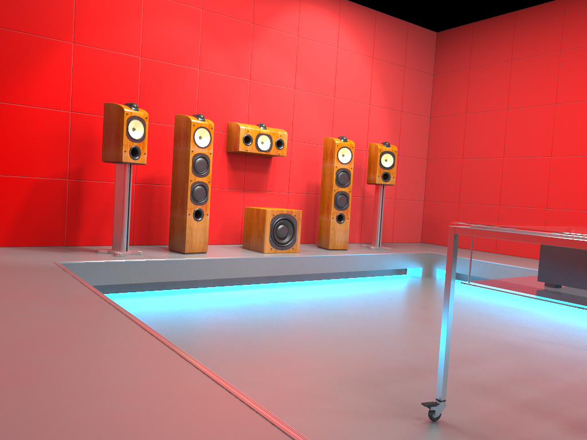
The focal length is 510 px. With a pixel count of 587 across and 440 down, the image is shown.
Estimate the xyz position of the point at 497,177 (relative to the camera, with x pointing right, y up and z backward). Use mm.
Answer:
(2141, 441, -5327)

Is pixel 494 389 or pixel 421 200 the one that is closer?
pixel 494 389

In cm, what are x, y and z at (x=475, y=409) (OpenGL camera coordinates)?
(67, -70, -187)

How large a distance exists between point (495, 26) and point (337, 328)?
13.5 ft

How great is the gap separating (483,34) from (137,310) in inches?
182

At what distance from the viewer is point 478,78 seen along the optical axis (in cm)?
554

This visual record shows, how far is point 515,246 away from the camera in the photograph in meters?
5.15

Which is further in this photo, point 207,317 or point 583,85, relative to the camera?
point 583,85

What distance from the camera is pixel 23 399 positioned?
1.15 metres

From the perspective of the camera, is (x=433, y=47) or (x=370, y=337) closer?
(x=370, y=337)

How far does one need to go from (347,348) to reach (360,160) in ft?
10.6

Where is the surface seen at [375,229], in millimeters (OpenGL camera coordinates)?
(815, -94, -5036)

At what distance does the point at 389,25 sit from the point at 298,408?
4794 millimetres

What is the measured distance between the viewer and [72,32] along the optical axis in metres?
3.72

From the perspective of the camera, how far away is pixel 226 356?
2291mm

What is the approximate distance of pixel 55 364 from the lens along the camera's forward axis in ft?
4.54

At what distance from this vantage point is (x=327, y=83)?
16.8 ft

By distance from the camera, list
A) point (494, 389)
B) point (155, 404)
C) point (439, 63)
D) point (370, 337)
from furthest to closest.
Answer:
point (439, 63) > point (370, 337) > point (494, 389) > point (155, 404)

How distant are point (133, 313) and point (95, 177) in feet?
4.61

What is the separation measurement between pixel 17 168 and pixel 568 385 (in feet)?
11.8

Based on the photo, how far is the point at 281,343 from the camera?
2540 mm

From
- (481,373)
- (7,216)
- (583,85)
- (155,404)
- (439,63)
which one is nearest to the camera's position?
(155,404)

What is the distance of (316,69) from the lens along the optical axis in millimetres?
5022
